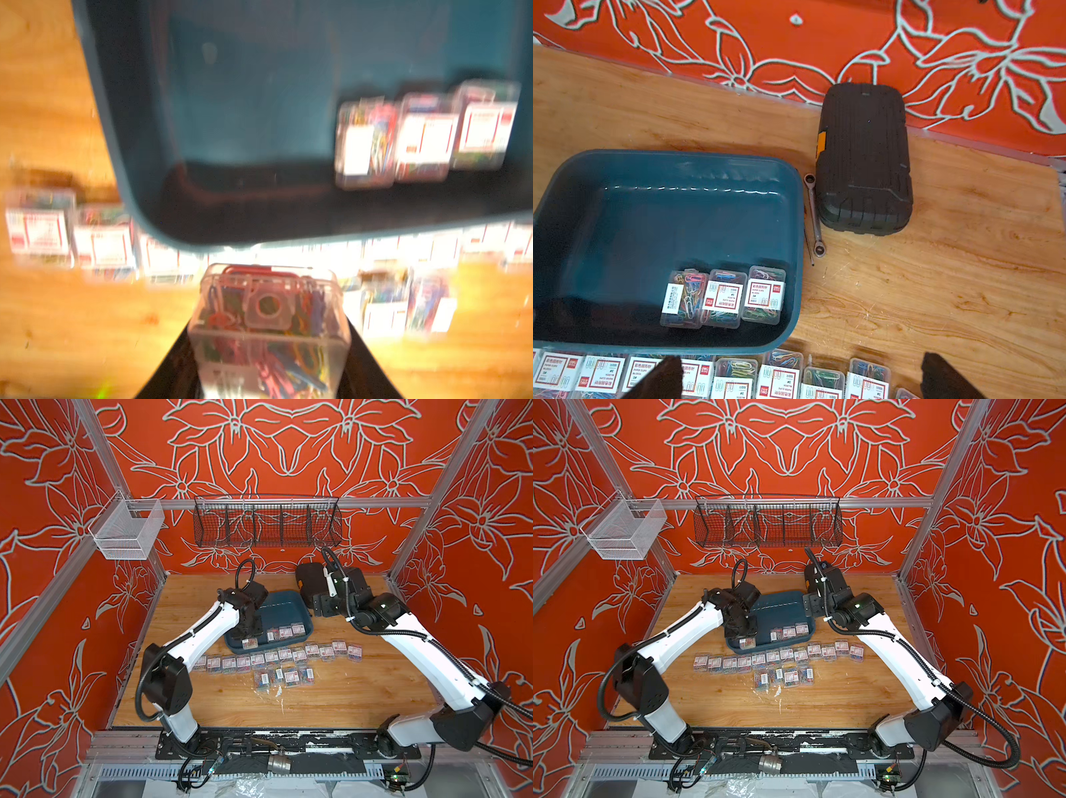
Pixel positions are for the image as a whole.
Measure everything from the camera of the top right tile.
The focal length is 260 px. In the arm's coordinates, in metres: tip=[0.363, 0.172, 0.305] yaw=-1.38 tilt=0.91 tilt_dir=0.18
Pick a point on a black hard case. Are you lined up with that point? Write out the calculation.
Black hard case: at (863, 162)
Spot straight below the gripper: (800, 359)
Error right in the picture ≈ 0.093 m
Error up in the picture ≈ 0.254 m
Picture right, in the arm's axes = (cos(yaw), sin(yaw)) = (cos(-1.38), sin(-1.38)) = (0.190, -0.982)
Picture up, in the arm's axes = (-sin(yaw), cos(yaw)) = (0.982, 0.190)
Move = error right * picture right + error up * picture up = 0.093 * (0.190, -0.982) + 0.254 * (0.982, 0.190) = (0.267, -0.043) m
Goal = tip + move = (0.363, 0.172) + (0.267, -0.043) = (0.630, 0.129) m
Distance to move = sqrt(0.267^2 + (-0.043)^2) = 0.270 m
Lined up (within 0.02 m)? 0.270 >= 0.02, so no
